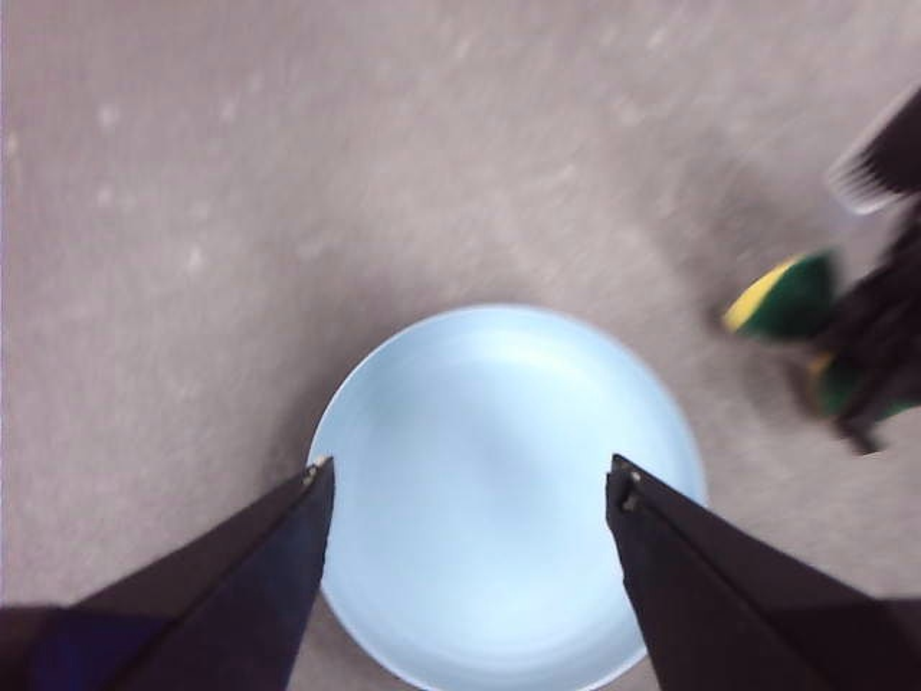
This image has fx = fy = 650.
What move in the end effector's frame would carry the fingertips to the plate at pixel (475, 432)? right 2 millimeters / down 102 millimeters / forward 212 millimeters
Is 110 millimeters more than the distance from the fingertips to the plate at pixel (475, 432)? no
